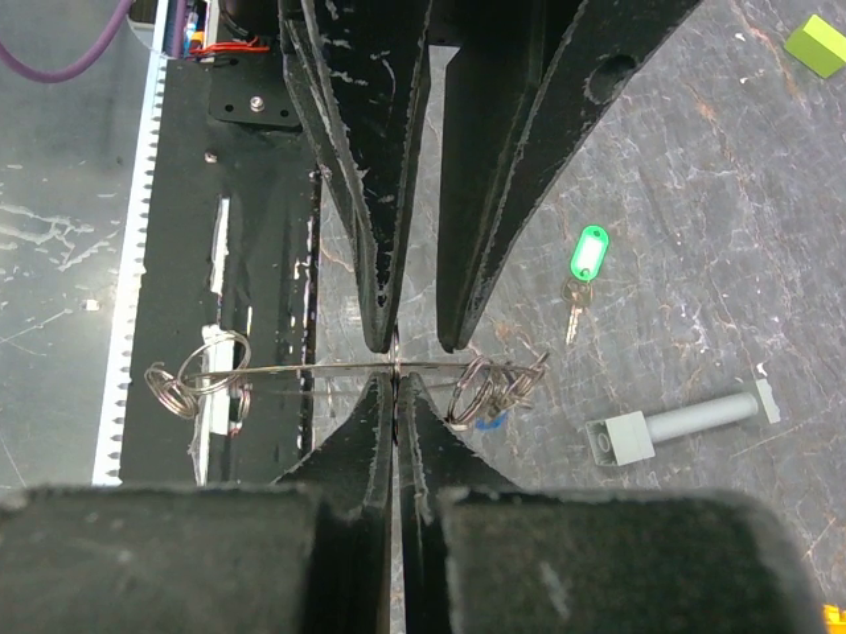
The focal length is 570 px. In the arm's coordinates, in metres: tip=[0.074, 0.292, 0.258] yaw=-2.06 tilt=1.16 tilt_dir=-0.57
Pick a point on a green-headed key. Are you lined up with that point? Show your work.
Green-headed key: pixel (590, 254)
Going straight down, the gripper lands at: (340, 439)
Offset right in the image ~ 0.189 m
Offset up in the image ~ 0.141 m
Image right, in the arm's axes = (cos(yaw), sin(yaw)) = (cos(-2.06), sin(-2.06)) = (-0.470, -0.883)
Image up, in the arm's axes = (-sin(yaw), cos(yaw)) = (0.883, -0.470)
Move = offset right * image right + offset up * image up = 0.189 * (-0.470, -0.883) + 0.141 * (0.883, -0.470) = (0.036, -0.233) m
Goal = tip + move = (0.074, 0.292) + (0.036, -0.233) = (0.110, 0.059) m
Distance to move = sqrt(0.036**2 + (-0.233)**2) = 0.236 m
Lined up (within 0.02 m)? 0.236 >= 0.02, so no
